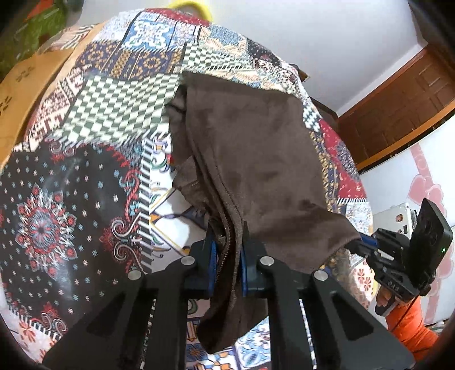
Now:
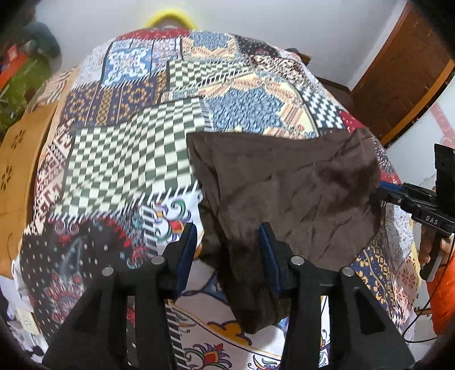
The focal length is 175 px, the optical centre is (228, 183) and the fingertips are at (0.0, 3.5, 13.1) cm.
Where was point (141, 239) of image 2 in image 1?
[138, 163]
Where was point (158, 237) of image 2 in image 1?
[153, 165]
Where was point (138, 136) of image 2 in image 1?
[149, 92]
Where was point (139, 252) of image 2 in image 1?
[133, 173]
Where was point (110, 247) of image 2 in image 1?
[105, 166]
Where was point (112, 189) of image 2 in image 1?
[114, 127]
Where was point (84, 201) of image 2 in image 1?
[85, 131]
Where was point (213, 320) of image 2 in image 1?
[188, 244]
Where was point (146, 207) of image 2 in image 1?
[148, 140]
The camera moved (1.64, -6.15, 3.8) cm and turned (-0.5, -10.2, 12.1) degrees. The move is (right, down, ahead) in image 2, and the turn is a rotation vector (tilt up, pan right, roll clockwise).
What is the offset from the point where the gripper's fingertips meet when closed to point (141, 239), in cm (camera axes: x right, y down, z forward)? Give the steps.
Same point in image 1: (138, 163)
Lens distortion: too large to triangulate
Estimated depth ~ 15.4 cm
Right of the camera ~ -8.8 cm
Down from the camera ~ 5.7 cm
Offset = (right, down, depth) - fingertips = (-8.8, 5.7, 15.4) - (0.0, 3.5, 13.1) = (-8.8, 2.2, 2.3) cm
Would the fingertips close on that exact spot? no
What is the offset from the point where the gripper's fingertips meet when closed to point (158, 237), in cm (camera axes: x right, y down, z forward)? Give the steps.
Same point in image 1: (153, 165)
Lens distortion: too large to triangulate
Estimated depth ~ 15.8 cm
Right of the camera ~ -7.0 cm
Down from the camera ~ 5.4 cm
Offset = (right, down, depth) - fingertips = (-7.0, 5.4, 15.8) - (0.0, 3.5, 13.1) = (-7.0, 1.9, 2.7) cm
Would the fingertips close on that exact spot? no
